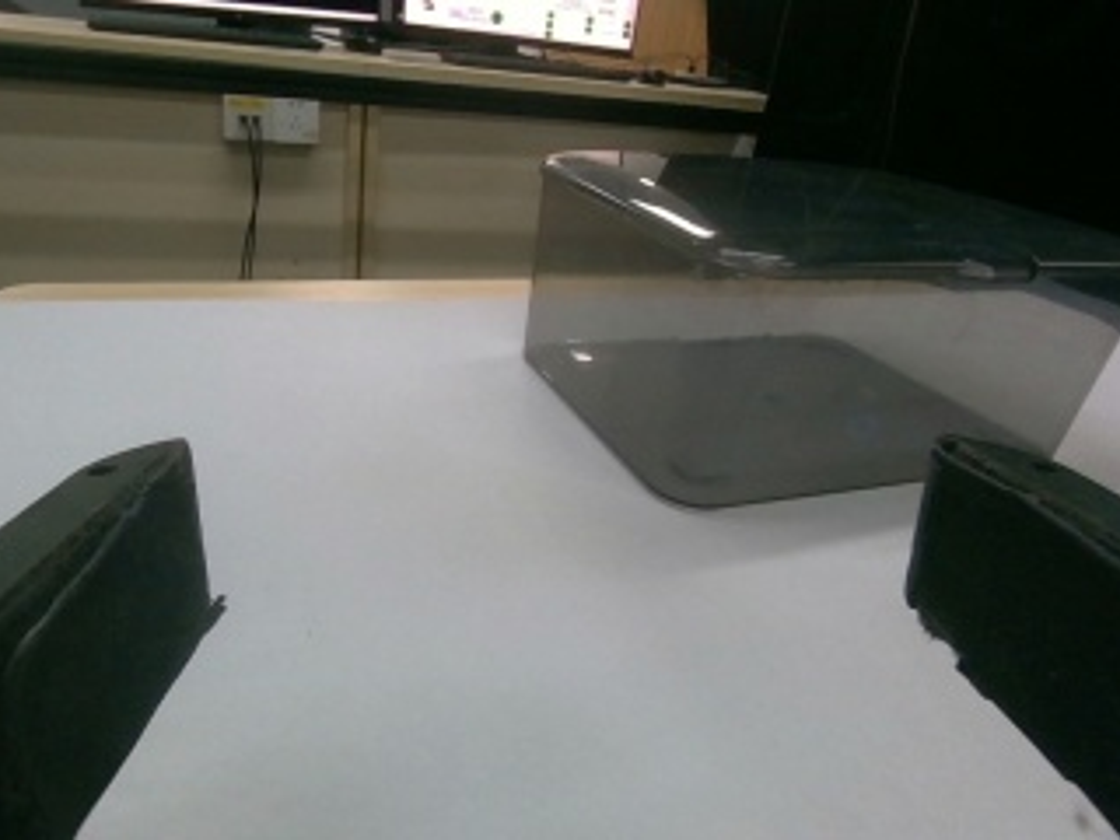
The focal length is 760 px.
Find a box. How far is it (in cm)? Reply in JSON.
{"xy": [827, 334], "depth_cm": 26.9}
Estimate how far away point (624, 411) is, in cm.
31.6
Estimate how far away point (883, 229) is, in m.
0.293
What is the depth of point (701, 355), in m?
0.269
